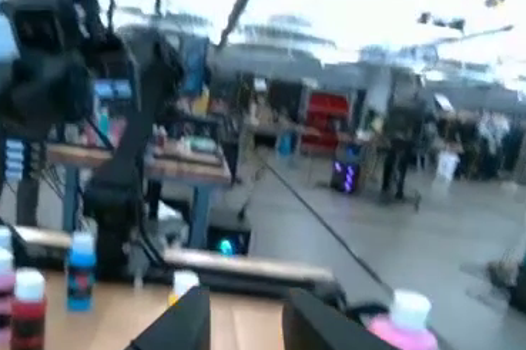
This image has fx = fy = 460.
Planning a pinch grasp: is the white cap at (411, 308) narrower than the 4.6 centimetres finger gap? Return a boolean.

True

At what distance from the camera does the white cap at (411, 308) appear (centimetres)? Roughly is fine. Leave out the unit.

35

